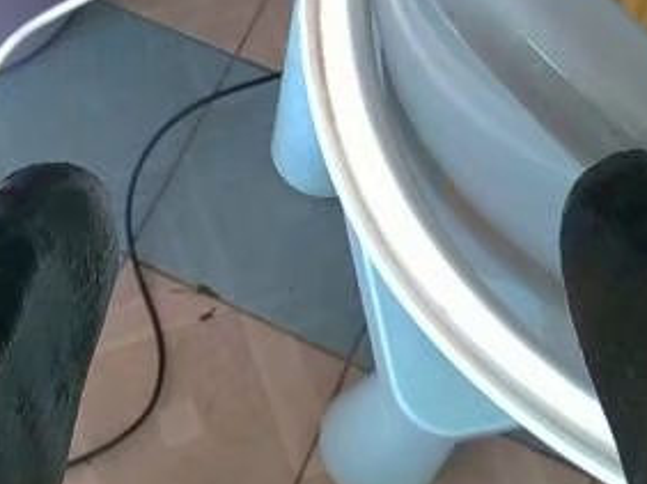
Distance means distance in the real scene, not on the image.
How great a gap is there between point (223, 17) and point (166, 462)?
37.2 cm

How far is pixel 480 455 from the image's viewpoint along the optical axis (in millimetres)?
713

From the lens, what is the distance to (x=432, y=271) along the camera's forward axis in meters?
0.217

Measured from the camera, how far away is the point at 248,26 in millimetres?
794

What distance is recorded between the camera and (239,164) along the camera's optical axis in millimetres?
764

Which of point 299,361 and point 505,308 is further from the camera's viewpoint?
point 299,361

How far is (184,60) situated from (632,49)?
70.5 cm

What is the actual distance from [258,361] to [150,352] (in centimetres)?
8.4

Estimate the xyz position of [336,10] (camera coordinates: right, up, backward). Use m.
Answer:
(0.003, 0.056, -0.223)

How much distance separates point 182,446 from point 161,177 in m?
0.213

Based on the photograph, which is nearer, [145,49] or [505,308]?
[505,308]

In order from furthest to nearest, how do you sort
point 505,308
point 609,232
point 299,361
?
point 299,361 > point 505,308 > point 609,232

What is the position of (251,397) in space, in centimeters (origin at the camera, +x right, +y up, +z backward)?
(-5.6, -11.8, -71.9)

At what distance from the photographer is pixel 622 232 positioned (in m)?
0.095

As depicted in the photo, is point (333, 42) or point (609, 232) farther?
point (333, 42)

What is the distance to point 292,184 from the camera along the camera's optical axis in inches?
29.99

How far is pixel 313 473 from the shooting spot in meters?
0.706

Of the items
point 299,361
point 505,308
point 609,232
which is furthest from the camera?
point 299,361

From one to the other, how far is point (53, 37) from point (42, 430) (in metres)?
0.760

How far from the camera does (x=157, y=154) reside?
76.3 centimetres

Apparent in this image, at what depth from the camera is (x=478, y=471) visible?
2.327 feet

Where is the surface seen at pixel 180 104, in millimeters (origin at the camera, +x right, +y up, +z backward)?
(-122, 116, -775)

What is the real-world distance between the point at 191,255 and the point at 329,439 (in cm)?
18.0
